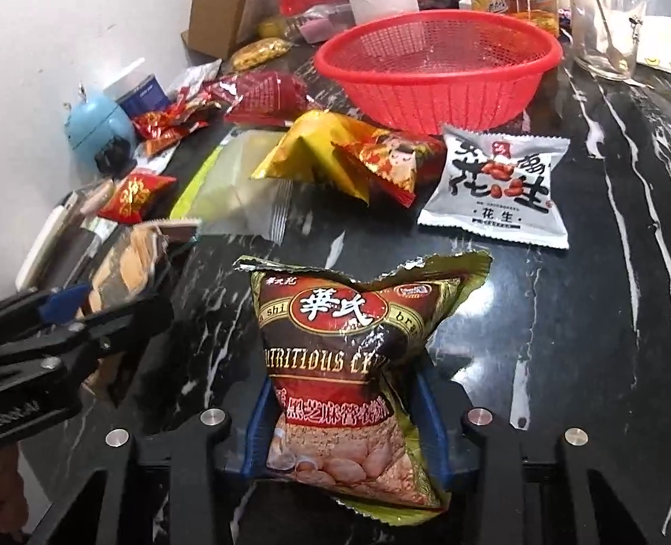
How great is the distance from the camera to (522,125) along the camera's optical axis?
0.632 ft

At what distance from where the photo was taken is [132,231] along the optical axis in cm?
15.5

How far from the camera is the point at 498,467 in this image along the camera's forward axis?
5.7 cm

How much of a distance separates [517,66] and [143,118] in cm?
42.2

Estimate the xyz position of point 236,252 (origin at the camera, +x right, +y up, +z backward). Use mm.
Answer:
(-61, 12, -198)

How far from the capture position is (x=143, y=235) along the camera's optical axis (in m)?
0.149

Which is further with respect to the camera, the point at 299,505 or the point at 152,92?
the point at 152,92

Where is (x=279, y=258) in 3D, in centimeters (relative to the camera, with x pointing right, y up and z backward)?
(-3.1, 0.8, -18.5)

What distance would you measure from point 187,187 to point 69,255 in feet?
0.553

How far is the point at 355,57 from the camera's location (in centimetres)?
23.5

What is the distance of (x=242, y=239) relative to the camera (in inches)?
7.99

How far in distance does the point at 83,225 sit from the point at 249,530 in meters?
0.370

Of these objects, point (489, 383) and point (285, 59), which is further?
point (285, 59)

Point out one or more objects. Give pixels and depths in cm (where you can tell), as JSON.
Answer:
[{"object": "red mesh basket", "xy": [435, 58]}, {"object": "white peanut packet", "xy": [500, 188], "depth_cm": 14.0}]

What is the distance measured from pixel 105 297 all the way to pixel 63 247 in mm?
255

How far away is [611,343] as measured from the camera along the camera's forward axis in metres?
0.104

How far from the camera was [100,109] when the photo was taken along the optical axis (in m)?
0.295

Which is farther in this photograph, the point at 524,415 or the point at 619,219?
the point at 619,219
